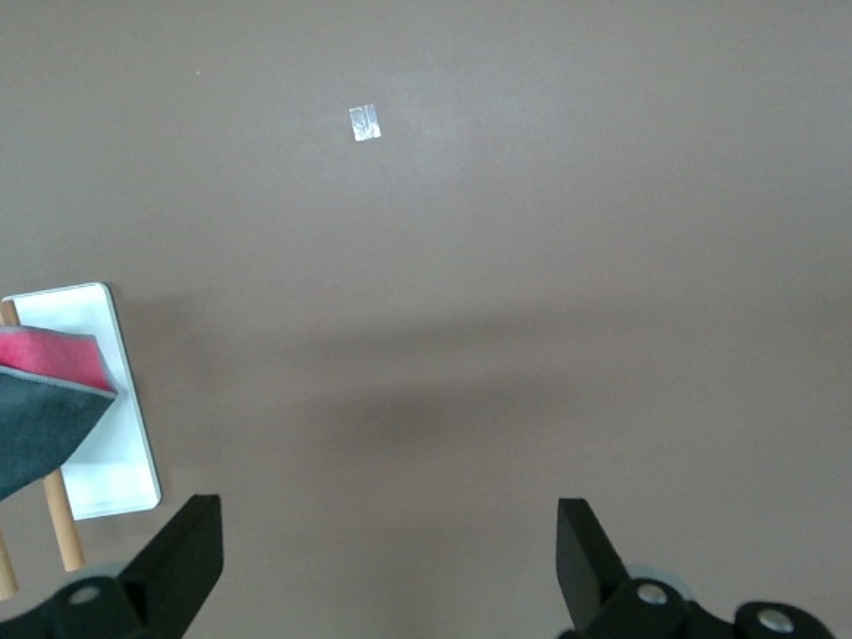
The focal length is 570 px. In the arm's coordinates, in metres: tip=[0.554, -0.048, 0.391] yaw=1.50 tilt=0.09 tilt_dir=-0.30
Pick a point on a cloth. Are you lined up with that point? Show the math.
Cloth: pixel (34, 389)
Where the gripper would land: (426, 284)
Offset right in the picture ~ -0.320 m
Offset up in the picture ~ -0.064 m
Picture right, in the arm's axes = (cos(yaw), sin(yaw)) = (cos(1.50), sin(1.50)) = (0.071, 0.997)
Picture up, in the arm's axes = (-sin(yaw), cos(yaw)) = (-0.997, 0.071)
Move = offset right * picture right + offset up * picture up = -0.320 * (0.071, 0.997) + (-0.064) * (-0.997, 0.071) = (0.041, -0.324) m
Goal = tip + move = (0.554, -0.048) + (0.041, -0.324) = (0.595, -0.372) m
Distance to move = sqrt(0.041**2 + (-0.324)**2) = 0.327 m
Lined up (within 0.02 m)? 0.327 >= 0.02, so no
